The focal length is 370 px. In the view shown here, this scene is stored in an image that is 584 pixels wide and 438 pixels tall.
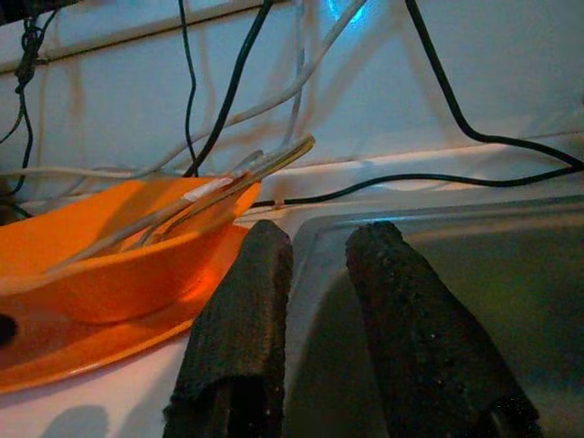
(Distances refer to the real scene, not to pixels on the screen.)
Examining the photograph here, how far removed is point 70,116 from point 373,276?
1.458ft

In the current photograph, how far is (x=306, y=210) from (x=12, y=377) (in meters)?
0.251

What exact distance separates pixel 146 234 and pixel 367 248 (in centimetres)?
21.4

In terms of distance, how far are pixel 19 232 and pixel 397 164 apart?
321 millimetres

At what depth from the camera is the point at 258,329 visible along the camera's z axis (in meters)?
0.063

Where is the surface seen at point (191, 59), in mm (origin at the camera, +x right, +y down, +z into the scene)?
(-98, -149, 353)

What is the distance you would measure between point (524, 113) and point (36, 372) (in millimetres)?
389

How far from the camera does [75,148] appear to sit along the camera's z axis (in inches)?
16.86

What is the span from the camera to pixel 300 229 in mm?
318

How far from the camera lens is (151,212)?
0.307m

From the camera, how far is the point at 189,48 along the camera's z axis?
0.350m

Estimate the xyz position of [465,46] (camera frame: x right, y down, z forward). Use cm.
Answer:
(14.1, -13.7, 29.6)

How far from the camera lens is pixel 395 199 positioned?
34.2cm

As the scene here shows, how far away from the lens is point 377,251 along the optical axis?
8.6 centimetres

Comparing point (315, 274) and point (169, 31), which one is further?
point (169, 31)

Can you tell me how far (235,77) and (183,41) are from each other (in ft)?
0.326

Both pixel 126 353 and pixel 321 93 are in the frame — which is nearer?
pixel 126 353

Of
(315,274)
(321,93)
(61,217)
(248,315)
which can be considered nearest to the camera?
(248,315)

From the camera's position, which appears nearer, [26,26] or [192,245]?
[192,245]

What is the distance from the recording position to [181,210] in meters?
0.260

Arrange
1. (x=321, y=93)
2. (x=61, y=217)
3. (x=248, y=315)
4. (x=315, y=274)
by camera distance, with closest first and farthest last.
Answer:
(x=248, y=315)
(x=315, y=274)
(x=61, y=217)
(x=321, y=93)

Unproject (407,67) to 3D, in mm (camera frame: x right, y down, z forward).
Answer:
(98, -126, 312)

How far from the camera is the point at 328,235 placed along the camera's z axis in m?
0.299
